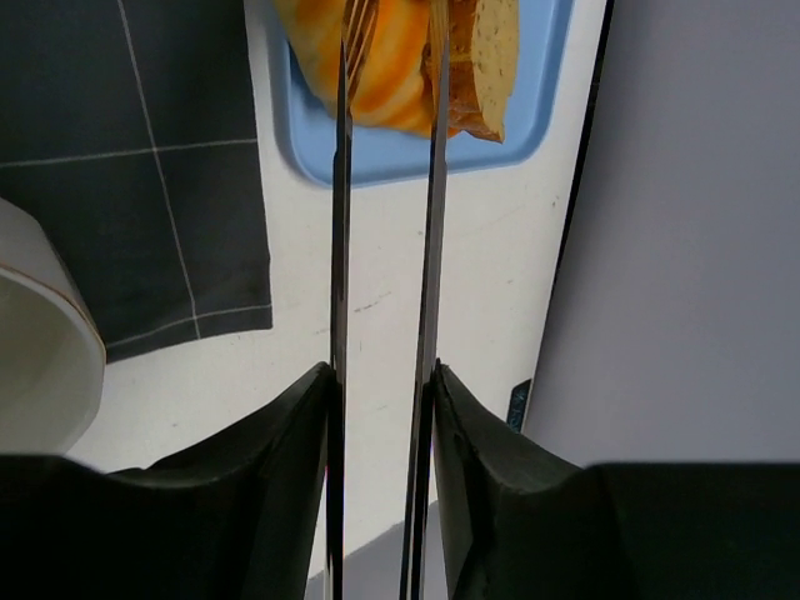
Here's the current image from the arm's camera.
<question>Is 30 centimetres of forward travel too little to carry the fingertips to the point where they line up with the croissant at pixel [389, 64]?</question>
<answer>No</answer>
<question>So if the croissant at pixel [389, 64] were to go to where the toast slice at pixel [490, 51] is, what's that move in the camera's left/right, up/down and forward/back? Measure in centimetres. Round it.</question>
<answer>5 centimetres right, then 2 centimetres up, then 2 centimetres forward</answer>
